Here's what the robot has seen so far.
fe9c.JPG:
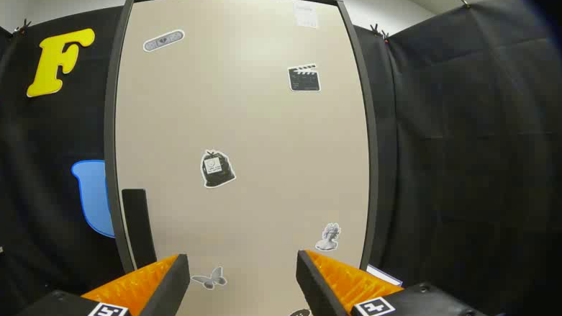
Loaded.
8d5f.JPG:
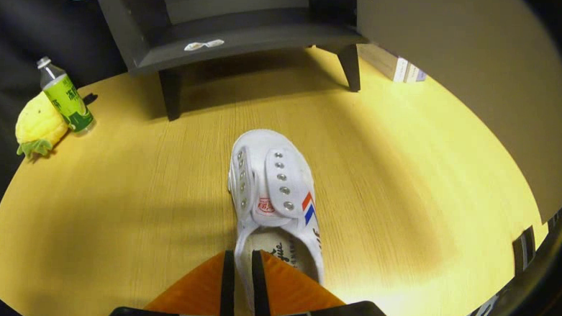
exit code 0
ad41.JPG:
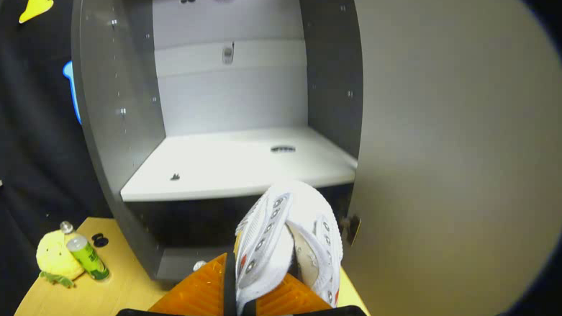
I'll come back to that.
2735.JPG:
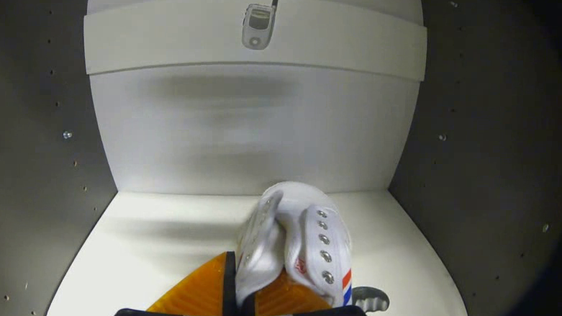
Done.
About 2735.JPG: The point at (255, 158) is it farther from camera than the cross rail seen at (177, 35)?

yes

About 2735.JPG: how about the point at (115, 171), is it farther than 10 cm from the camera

yes

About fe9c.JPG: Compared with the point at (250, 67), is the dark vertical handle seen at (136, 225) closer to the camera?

yes

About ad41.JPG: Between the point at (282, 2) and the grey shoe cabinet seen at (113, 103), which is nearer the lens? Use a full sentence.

From the camera's viewpoint, the closer of the grey shoe cabinet seen at (113, 103) and the point at (282, 2) is the grey shoe cabinet seen at (113, 103).

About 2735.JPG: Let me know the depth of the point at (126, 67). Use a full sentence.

From the look of it, the point at (126, 67) is 16.3 cm from the camera.

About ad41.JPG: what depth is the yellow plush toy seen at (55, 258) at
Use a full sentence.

Seen from the camera, the yellow plush toy seen at (55, 258) lies at a depth of 26.6 cm.

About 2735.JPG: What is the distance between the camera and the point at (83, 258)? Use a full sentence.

The estimated depth of the point at (83, 258) from the camera is 13.4 cm.

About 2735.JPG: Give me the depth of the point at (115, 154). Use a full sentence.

The z-distance from the camera to the point at (115, 154) is 20.6 cm.

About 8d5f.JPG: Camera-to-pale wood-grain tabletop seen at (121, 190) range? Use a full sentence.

The pale wood-grain tabletop seen at (121, 190) sits 26.4 cm from the camera.

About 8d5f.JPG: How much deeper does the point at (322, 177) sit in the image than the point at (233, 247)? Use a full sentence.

Relative to the point at (233, 247), the point at (322, 177) is further back by 6.1 cm.

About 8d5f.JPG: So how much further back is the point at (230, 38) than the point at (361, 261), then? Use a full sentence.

Subtracting the depth of the point at (361, 261) from that of the point at (230, 38) gives 9.3 cm.

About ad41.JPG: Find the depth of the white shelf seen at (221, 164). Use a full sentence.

The white shelf seen at (221, 164) appears at a camera distance of 34.8 cm.

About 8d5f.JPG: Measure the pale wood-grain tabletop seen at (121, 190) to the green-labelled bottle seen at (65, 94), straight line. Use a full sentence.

In the real scene, the pale wood-grain tabletop seen at (121, 190) and the green-labelled bottle seen at (65, 94) are separated by 24.0 cm, point to point.

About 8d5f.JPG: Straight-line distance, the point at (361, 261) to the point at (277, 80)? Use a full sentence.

Measured point to point, the point at (361, 261) and the point at (277, 80) are 37.6 cm apart.

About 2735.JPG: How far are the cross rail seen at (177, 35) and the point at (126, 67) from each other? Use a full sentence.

Measured point to point, the cross rail seen at (177, 35) and the point at (126, 67) are 5.7 cm apart.

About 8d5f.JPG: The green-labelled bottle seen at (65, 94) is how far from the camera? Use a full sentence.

From the look of it, the green-labelled bottle seen at (65, 94) is 26.8 cm from the camera.

